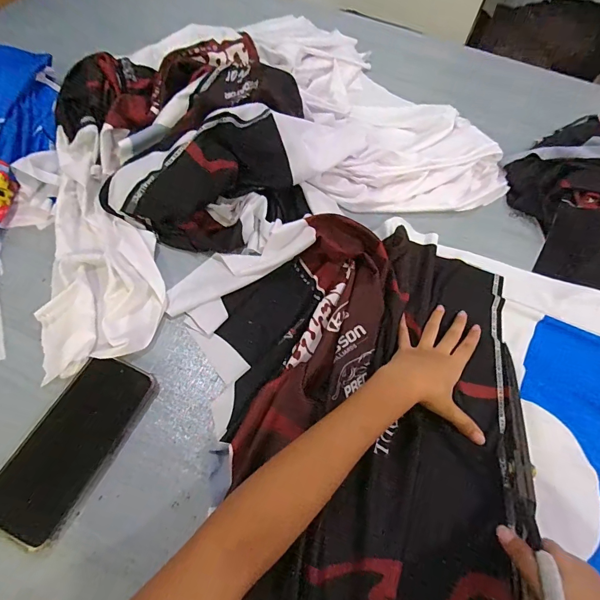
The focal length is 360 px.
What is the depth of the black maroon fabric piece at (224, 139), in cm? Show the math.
Edges: (105, 52), (287, 223)
Actual size ≈ 36.8 cm
Apparent size = √((287 - 105)² + (223 - 52)²) = 250 px
Distance from the camera = focal length · actual size / apparent size = 360 · 36.8 / 250 = 53.0 cm
